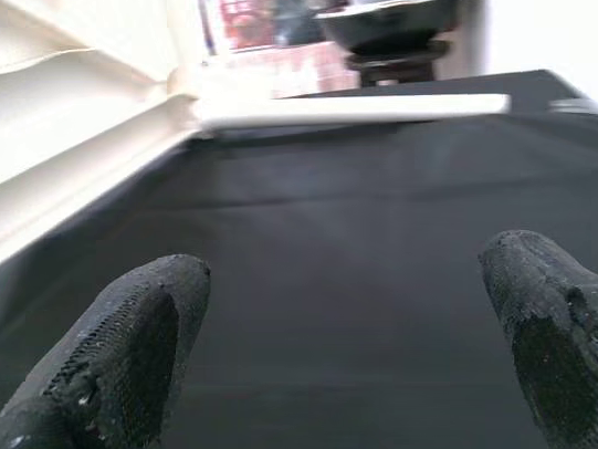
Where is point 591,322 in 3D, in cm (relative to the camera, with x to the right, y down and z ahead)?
(4.2, 1.4, 6.4)

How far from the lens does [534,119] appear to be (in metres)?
0.475

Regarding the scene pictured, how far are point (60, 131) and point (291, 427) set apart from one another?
12.91 inches

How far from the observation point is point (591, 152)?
1.286 ft

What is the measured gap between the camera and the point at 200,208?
430mm

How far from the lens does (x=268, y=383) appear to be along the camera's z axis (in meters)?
0.231

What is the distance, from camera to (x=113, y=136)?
1.485 feet

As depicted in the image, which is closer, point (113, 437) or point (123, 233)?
point (113, 437)

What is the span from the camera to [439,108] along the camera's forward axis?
51.5cm

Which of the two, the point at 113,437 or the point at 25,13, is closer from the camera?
the point at 113,437

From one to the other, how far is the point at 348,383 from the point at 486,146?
1.025 ft

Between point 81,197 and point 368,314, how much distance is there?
296mm

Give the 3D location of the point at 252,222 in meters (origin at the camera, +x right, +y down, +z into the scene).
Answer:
(-0.040, -0.001, 0.387)

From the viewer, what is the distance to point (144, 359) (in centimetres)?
7.0

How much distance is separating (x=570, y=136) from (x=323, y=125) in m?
0.277

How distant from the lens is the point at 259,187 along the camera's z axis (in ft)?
1.478

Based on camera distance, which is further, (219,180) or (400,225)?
(219,180)

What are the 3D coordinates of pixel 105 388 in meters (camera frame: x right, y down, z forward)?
(-0.026, 0.022, 0.062)

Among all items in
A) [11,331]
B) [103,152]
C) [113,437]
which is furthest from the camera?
[103,152]

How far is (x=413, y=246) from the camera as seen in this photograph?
0.319 m

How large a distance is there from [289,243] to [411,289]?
4.23 inches

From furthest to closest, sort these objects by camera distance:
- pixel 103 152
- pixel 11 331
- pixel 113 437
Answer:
1. pixel 103 152
2. pixel 11 331
3. pixel 113 437
